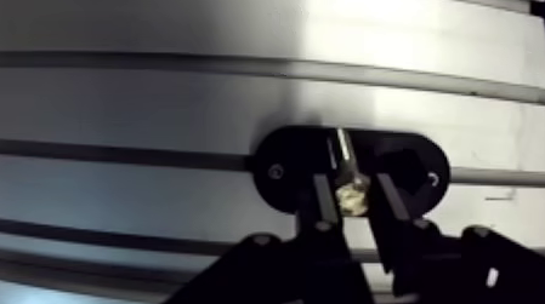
Let me know the depth of the black oval holder at x=279, y=172.
a. 51 mm
b. 230 mm
c. 109 mm
d. 24 mm
b
Give me the direct distance from the point at x=375, y=103 to the black oval holder at x=279, y=172.
a. 180 mm
b. 105 mm
c. 61 mm
c
Guess how far the point at x=88, y=161 is from the lens.
a. 121 mm
b. 238 mm
c. 62 mm
b
What's the z-distance of the point at x=131, y=292 from the camera?
a. 527 mm
b. 249 mm
c. 118 mm
d. 1115 mm
b
From the camera, how far is the point at x=85, y=6?
a. 345 mm
b. 217 mm
c. 137 mm
b
Need depth of the point at x=199, y=200 from the camera.
a. 245 mm
b. 115 mm
a
